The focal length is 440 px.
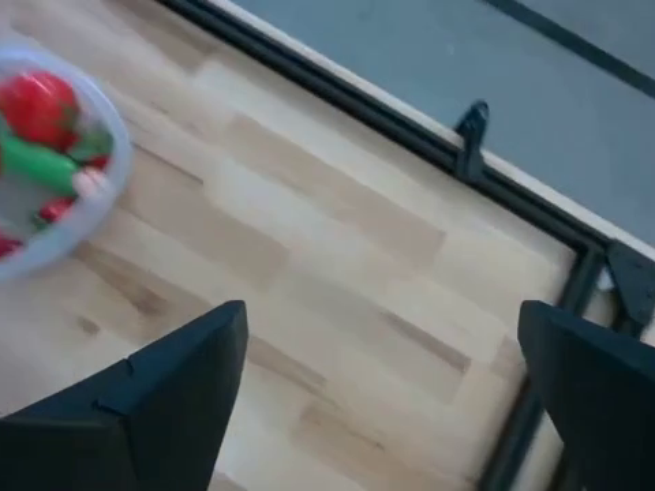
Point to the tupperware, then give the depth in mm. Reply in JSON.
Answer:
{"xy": [15, 164], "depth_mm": 357}

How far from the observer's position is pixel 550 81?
55.14 inches

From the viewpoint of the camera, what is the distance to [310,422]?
0.35 m

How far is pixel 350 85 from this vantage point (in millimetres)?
411

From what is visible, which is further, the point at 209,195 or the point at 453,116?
the point at 453,116

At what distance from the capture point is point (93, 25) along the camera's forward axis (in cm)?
42.6

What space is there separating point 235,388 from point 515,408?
1.105 ft

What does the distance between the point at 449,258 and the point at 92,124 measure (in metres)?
0.32

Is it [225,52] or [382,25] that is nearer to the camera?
[225,52]

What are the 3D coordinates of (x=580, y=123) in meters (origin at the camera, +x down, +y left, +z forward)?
(-0.392, -0.812, 1.367)

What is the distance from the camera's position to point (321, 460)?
346 millimetres

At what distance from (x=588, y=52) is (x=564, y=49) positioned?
0.09m

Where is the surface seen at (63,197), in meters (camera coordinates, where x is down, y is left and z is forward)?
(-0.039, 0.210, 0.365)

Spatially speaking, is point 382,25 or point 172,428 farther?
point 382,25

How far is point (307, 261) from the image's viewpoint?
384 millimetres

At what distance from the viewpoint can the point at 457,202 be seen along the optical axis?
40.4 centimetres

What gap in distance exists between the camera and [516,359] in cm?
37.3

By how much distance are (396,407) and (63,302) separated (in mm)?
280
